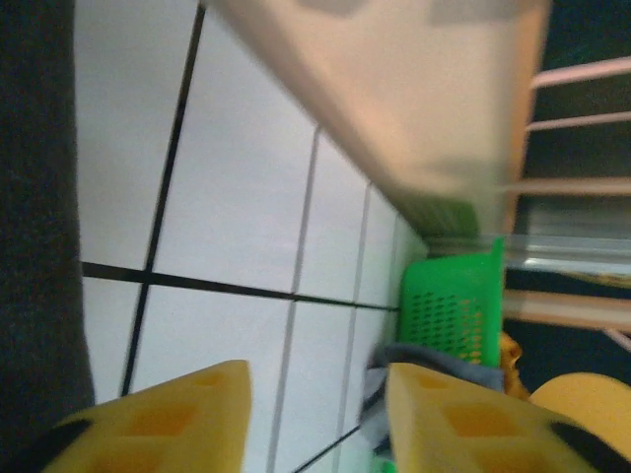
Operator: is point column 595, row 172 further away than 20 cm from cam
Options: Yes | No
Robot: Yes
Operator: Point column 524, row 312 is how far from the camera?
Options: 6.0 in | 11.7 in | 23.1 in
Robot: 23.1 in
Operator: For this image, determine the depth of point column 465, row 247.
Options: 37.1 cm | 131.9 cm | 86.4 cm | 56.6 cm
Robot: 56.6 cm
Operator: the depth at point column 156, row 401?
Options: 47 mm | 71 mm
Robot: 71 mm
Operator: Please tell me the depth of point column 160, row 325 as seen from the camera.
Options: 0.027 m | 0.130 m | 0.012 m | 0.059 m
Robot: 0.130 m
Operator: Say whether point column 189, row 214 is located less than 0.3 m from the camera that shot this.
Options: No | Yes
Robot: Yes
